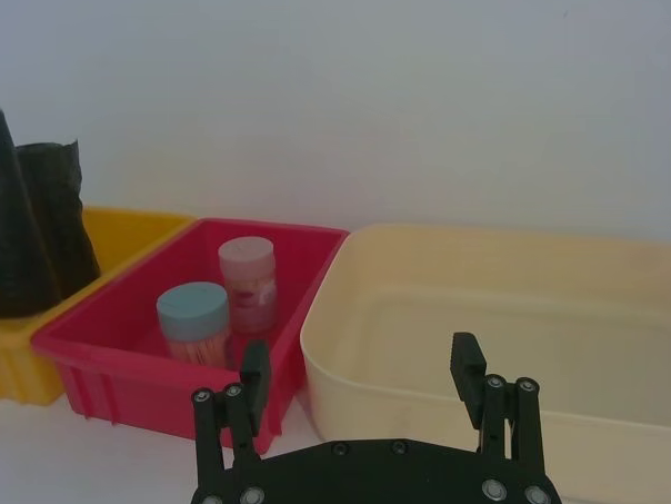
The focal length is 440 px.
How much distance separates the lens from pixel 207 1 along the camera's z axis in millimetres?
427

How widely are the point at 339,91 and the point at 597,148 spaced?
0.816 feet

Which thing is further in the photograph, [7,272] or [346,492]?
[7,272]

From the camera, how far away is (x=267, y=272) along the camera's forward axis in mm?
389

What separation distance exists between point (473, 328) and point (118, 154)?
0.47 metres

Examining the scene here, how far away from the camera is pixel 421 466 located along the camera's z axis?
0.347 ft

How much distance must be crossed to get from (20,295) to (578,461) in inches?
16.27

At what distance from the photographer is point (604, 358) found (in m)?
0.37

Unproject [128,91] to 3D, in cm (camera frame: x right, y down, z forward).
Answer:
(-23.8, -18.4, 49.9)

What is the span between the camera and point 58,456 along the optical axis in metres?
0.29

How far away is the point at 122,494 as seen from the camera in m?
0.27

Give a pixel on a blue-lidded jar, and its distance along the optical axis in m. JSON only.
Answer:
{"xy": [193, 316], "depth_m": 0.296}

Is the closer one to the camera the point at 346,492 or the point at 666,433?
the point at 346,492

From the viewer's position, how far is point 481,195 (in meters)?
0.45

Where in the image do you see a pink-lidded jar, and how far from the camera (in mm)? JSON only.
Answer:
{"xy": [248, 278], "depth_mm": 380}

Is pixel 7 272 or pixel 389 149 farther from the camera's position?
pixel 389 149

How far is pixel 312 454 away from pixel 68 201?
0.42 m

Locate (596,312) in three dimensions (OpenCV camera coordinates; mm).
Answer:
(254, 58, 422)

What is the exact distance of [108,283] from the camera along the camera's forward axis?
0.36 meters
